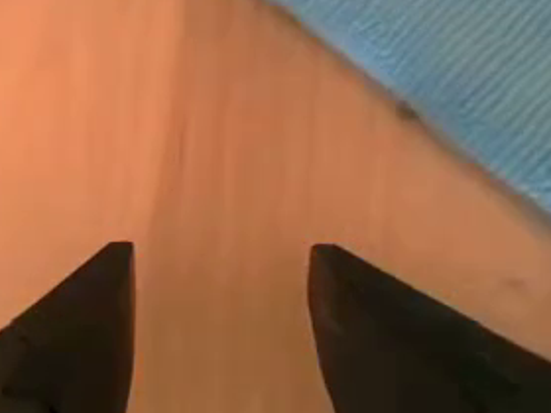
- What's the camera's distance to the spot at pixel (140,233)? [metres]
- 0.130 metres.
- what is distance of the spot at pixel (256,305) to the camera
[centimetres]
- 12.6 centimetres.
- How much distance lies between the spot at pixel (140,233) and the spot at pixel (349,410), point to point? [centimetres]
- 5.7 centimetres.
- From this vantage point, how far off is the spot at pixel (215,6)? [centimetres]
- 13.3 centimetres.
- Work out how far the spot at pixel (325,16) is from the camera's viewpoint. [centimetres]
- 13.0 centimetres.
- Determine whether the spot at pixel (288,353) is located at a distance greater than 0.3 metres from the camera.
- No.
